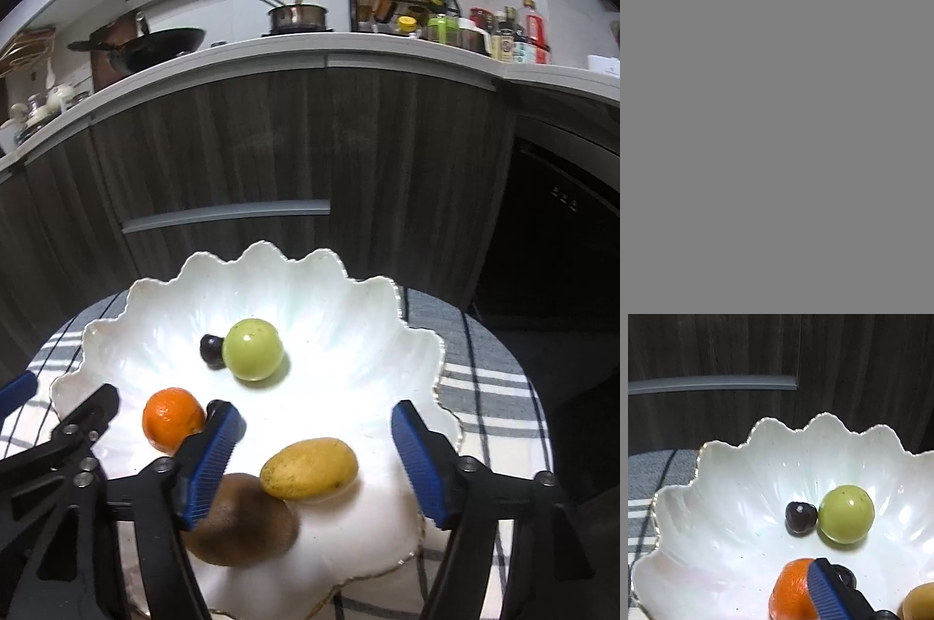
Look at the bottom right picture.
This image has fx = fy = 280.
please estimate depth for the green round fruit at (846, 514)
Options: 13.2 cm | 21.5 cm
21.5 cm
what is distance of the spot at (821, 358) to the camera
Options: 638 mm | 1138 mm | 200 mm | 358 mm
638 mm
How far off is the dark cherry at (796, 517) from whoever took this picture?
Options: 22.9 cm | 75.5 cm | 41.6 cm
22.9 cm
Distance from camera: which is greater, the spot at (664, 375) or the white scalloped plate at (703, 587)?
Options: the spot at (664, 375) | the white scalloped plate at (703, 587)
the spot at (664, 375)
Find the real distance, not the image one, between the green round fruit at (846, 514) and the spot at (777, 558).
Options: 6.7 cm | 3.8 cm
6.7 cm
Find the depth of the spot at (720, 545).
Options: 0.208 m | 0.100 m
0.208 m
